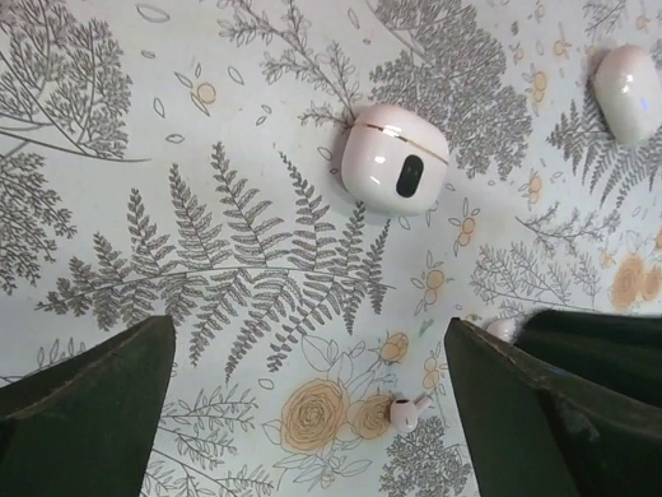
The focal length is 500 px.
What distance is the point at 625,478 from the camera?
6.7 cm

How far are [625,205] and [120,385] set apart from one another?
38.2cm

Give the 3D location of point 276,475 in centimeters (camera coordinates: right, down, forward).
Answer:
(-2.7, 11.3, 24.3)

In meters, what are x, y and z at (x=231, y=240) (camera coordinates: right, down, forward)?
(-0.042, -0.003, 0.209)

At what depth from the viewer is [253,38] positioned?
200 millimetres

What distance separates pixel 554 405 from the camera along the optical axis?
0.283 feet

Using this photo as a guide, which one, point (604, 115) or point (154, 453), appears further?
point (604, 115)

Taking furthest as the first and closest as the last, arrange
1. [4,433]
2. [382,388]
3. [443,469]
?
[443,469] → [382,388] → [4,433]

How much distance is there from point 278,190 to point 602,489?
0.17 meters

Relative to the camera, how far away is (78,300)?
180 millimetres

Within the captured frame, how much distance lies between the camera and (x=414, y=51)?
0.801 feet

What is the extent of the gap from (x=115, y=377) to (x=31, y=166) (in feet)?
0.32

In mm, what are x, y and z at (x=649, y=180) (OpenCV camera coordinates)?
(243, -52, 388)

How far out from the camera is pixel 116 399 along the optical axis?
107 mm

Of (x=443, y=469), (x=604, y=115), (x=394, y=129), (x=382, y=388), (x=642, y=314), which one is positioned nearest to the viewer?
(x=394, y=129)

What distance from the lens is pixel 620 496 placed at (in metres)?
0.07

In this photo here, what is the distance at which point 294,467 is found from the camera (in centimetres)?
24.8

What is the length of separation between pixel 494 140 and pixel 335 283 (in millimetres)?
126

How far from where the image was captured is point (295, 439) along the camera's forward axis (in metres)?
0.24

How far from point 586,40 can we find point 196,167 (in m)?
0.26

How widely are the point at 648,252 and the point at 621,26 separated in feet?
0.59

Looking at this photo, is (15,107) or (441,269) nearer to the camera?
(15,107)

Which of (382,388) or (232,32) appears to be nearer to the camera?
(232,32)
